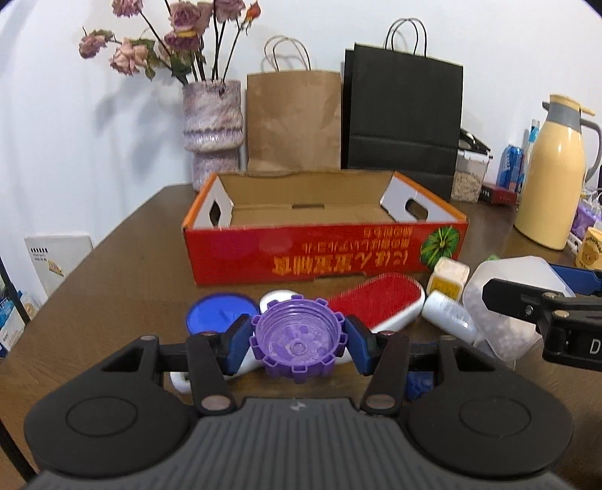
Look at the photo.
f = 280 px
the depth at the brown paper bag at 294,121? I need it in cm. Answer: 54.8 cm
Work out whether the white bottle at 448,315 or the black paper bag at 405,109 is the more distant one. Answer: the black paper bag
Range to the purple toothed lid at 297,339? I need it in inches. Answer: 5.7 in
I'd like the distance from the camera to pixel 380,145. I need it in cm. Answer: 53.2 cm
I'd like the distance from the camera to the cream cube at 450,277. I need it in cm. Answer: 26.4 cm
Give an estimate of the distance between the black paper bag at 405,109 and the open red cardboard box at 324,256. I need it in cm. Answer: 40.8 cm
